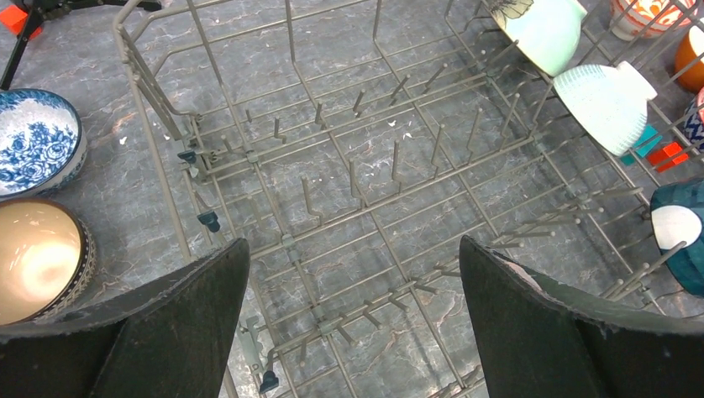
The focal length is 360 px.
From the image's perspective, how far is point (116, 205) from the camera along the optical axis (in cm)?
38.7

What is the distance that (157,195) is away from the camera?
395 millimetres

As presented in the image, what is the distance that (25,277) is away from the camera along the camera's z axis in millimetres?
341

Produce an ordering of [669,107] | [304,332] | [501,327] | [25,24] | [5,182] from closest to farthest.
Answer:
[501,327] < [304,332] < [5,182] < [25,24] < [669,107]

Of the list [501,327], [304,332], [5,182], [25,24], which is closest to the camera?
[501,327]

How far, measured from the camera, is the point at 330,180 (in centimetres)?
41.8

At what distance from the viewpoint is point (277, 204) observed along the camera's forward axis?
403 mm

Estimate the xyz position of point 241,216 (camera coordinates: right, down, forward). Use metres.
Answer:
(-0.120, 0.019, 0.394)

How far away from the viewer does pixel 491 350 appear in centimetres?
11.2

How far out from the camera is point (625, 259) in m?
0.412

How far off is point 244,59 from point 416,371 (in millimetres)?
421

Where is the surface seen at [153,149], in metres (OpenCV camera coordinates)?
(-0.132, -0.032, 0.241)

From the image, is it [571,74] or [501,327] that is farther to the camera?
[571,74]

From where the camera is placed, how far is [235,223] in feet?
1.282

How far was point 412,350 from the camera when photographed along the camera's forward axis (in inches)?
14.08

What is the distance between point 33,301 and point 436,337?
0.377 metres

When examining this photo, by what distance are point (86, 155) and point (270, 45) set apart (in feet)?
0.830

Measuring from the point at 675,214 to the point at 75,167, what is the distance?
56.4cm

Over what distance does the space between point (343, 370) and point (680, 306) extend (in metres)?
0.383

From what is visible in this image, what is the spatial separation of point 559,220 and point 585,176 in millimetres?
75

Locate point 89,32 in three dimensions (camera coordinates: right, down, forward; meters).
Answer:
(-0.336, -0.213, 0.466)

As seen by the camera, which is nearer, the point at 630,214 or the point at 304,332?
the point at 304,332

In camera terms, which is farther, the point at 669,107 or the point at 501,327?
the point at 669,107
